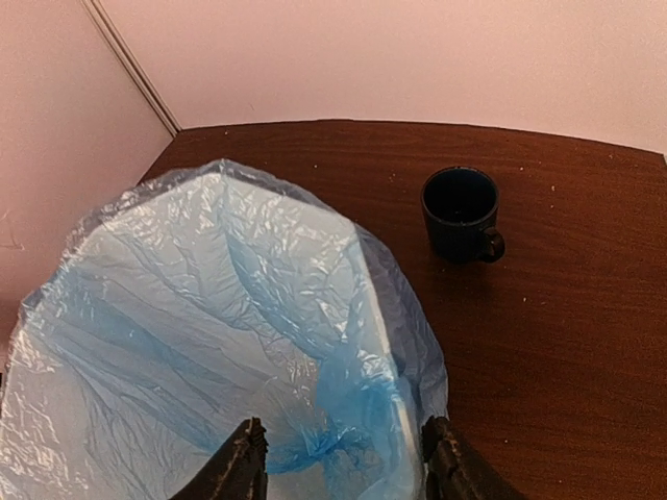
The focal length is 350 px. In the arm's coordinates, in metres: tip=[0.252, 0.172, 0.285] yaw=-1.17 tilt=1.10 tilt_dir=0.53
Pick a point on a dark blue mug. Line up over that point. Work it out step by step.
Dark blue mug: at (462, 213)
Spot straight below the gripper: (417, 467)
Offset right in the image ≈ 0.097 m
Offset up in the image ≈ 0.289 m
Image right, in the arm's axes = (cos(yaw), sin(yaw)) = (cos(-1.17), sin(-1.17)) = (0.390, -0.921)
Image up, in the arm's axes = (-sin(yaw), cos(yaw)) = (0.921, 0.390)
Move = offset right × image right + offset up × image up = 0.097 × (0.390, -0.921) + 0.289 × (0.921, 0.390) = (0.304, 0.023) m
Goal = tip + move = (0.252, 0.172) + (0.304, 0.023) = (0.556, 0.195) m
Length of the move = √(0.304² + 0.023²) = 0.305 m
Already lined up (within 0.02 m)? 0.305 ≥ 0.02, so no
